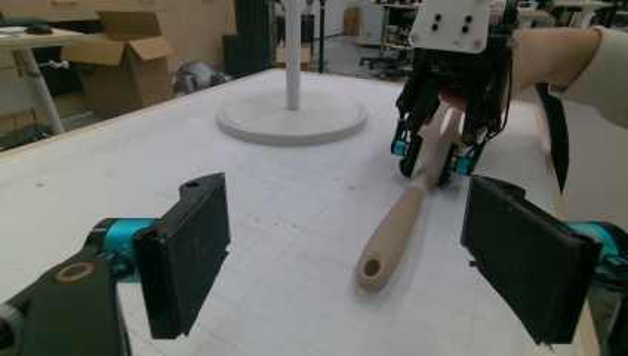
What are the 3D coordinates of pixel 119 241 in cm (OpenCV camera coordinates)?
(-4.7, 1.5, 7.7)

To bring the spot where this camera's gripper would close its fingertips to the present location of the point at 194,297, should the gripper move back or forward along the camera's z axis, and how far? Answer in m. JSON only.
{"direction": "back", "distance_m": 0.036}

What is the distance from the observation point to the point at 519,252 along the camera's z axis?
0.077 meters

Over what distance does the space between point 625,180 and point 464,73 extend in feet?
6.614

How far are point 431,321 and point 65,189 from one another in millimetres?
316

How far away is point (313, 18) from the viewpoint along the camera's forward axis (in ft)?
11.035

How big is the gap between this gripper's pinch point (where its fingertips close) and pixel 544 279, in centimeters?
6.2

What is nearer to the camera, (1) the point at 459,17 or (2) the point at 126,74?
(1) the point at 459,17

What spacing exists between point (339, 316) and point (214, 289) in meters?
0.076

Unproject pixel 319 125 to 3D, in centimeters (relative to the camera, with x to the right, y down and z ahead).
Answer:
(0.6, -6.5, 39.5)

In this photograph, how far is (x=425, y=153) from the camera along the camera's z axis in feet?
1.111

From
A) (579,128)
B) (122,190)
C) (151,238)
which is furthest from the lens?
(579,128)

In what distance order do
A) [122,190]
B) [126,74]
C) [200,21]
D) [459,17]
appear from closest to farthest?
[459,17]
[122,190]
[126,74]
[200,21]

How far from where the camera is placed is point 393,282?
19.9 cm

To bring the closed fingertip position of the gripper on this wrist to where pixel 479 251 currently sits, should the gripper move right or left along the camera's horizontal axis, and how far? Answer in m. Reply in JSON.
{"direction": "right", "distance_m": 0.039}

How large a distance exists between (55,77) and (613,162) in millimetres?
3427

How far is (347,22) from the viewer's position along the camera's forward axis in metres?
4.575

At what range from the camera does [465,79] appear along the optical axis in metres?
0.266

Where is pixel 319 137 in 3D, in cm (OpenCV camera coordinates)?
(0.6, -4.7, 37.1)

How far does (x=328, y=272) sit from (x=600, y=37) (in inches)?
13.50

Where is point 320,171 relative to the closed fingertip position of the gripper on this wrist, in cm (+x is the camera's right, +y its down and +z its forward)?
(-0.3, -1.4, 20.5)

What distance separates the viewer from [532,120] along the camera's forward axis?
0.462m

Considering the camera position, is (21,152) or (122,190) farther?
(21,152)

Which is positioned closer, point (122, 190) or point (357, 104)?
point (122, 190)

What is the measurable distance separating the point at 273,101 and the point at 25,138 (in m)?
1.932

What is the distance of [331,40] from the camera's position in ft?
14.793

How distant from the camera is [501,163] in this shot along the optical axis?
34.0 centimetres
